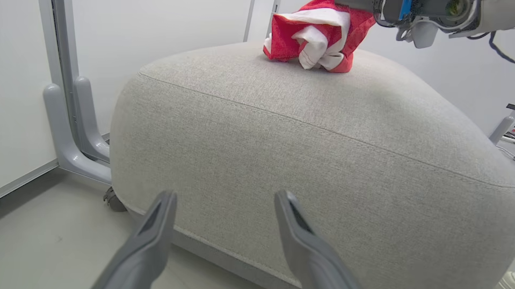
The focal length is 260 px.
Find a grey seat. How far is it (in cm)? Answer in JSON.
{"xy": [320, 172], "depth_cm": 29.0}
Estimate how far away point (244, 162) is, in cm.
31.8
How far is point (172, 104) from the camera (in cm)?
33.9
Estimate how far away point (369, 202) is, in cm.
28.0
